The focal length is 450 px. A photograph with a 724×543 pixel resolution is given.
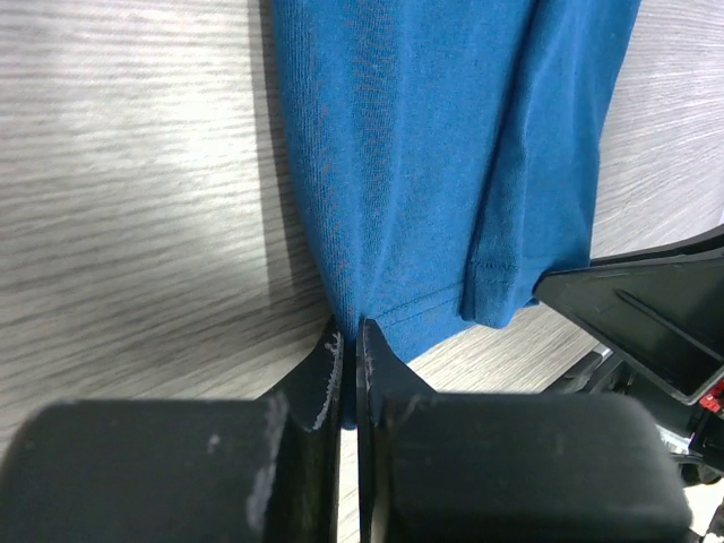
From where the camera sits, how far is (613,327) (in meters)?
0.207

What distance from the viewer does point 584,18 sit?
0.191 m

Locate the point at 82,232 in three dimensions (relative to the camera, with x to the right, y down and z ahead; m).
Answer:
(-0.060, -0.009, 0.093)

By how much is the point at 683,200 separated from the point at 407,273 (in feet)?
1.203

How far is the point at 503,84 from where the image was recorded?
6.85 inches

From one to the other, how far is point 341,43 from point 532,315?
19.3 cm

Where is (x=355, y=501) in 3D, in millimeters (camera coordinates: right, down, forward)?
(-3, 100, 193)

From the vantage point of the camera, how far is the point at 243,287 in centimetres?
12.3

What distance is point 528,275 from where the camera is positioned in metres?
0.212

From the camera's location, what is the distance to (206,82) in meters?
0.101

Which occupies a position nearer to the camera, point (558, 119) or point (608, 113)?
point (558, 119)

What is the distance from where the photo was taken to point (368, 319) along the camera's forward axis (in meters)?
0.146

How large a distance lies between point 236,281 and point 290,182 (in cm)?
3.1

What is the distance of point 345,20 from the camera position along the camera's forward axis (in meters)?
0.116

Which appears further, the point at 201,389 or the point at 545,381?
the point at 545,381

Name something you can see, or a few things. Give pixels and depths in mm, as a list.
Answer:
- blue t-shirt [441,148]: 161 mm

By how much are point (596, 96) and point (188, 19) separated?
201mm

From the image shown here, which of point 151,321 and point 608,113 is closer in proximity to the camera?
point 151,321
